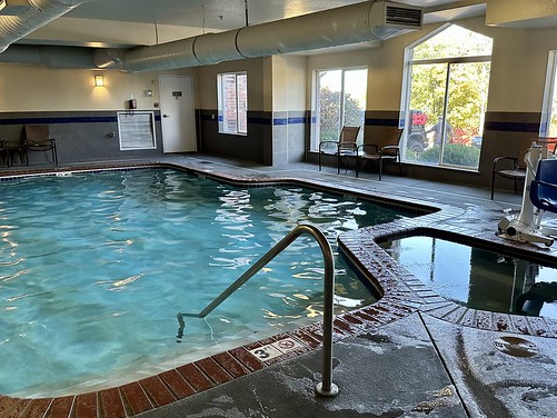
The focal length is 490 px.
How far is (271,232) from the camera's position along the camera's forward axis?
552 cm

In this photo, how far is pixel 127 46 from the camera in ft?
31.3

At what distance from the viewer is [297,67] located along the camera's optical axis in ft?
33.8

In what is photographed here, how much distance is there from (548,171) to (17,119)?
1002 centimetres

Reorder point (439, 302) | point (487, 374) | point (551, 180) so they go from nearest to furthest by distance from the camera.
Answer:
1. point (487, 374)
2. point (439, 302)
3. point (551, 180)

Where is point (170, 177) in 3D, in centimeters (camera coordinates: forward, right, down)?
(936, -205, -60)

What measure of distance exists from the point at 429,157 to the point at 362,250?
468 cm

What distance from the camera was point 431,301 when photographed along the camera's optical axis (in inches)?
120

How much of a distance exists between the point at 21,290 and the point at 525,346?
144 inches

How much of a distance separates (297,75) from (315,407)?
9.14 m

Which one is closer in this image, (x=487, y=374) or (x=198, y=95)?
(x=487, y=374)

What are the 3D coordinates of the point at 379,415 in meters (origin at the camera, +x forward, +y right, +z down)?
(1.89, 0.40, 0.81)

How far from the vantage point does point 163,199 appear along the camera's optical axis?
7.36 meters

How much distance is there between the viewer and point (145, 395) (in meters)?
2.02

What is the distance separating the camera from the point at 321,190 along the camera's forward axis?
25.0 feet

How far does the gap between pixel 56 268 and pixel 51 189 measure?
13.6 feet

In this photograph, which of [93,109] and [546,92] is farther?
[93,109]

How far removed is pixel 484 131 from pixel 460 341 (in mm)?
5600

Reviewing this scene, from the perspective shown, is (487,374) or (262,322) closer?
(487,374)

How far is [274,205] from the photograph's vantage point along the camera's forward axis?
684 cm

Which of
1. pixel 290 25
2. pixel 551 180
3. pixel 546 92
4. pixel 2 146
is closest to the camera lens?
pixel 551 180

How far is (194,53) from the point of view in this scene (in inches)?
297

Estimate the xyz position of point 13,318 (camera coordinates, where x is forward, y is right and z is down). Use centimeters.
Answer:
(348, -189, 78)
